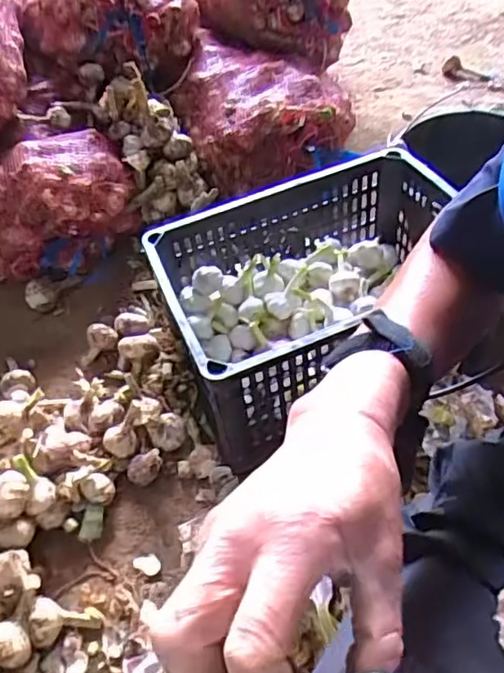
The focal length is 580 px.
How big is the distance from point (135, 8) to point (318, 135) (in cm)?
43.4

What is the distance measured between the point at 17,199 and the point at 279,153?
497mm

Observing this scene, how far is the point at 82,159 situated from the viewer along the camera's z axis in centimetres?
100.0

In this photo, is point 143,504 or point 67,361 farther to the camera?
point 67,361

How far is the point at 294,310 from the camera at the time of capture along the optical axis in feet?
2.874

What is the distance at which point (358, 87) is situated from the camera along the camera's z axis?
1487 mm

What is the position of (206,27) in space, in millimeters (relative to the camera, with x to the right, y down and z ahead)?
(-102, -689, 1255)

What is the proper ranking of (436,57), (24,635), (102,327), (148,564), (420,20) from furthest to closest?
1. (420,20)
2. (436,57)
3. (102,327)
4. (148,564)
5. (24,635)

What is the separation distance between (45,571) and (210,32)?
1.096 m

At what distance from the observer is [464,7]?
1.788 m

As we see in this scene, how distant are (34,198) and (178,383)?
40.0 cm

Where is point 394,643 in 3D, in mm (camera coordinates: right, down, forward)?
(57, 122, 245)

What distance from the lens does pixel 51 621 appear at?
0.718 metres

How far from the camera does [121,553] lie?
31.22 inches

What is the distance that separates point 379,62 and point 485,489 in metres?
1.462

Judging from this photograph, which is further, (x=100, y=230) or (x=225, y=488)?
(x=100, y=230)

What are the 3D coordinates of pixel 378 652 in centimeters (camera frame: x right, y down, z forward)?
(5.0, 12.5, 24.3)

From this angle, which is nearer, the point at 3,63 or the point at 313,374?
the point at 313,374

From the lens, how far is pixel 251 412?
760 millimetres

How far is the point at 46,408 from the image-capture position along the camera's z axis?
0.889 metres

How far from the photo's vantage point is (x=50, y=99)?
1.101 metres

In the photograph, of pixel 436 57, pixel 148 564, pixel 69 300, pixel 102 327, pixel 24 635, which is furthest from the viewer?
pixel 436 57

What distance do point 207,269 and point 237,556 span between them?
68.9 centimetres
